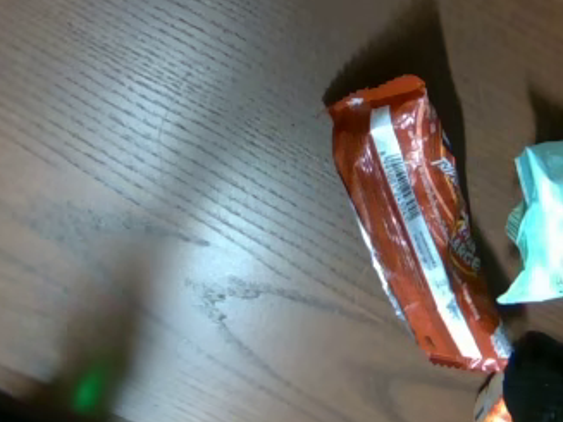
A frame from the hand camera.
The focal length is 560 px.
grip width for the packet at <395, 161>: 5cm
lens-to-packet at <395, 161> distance: 24cm
